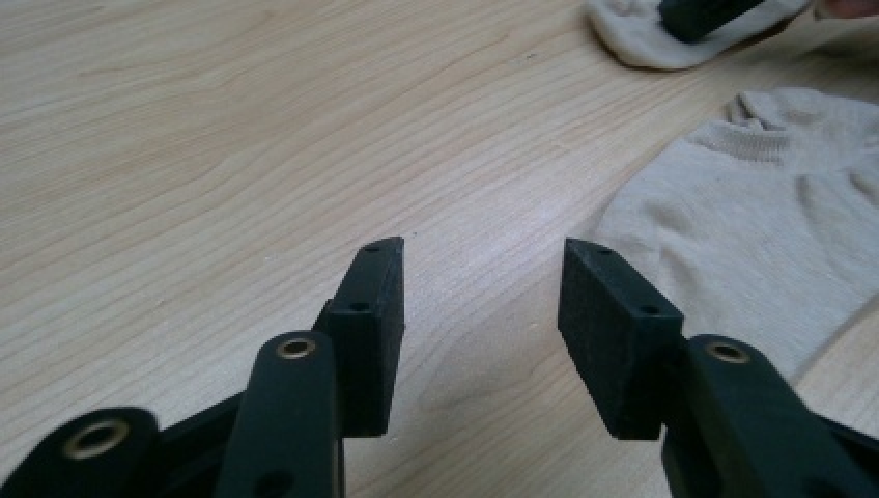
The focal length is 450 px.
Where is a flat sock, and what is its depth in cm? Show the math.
Pixel: (757, 258)
Opposite edges: (694, 133), (866, 304)
Apparent size = √((866 − 694)² + (304 − 133)²) = 243 px
True size ≈ 8.8 cm
Depth = focal length × true size ÷ apparent size = 450 × 8.8 ÷ 243 = 16.3 cm
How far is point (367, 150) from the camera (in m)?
0.189
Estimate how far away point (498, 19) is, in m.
0.244
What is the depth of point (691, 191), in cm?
17.8
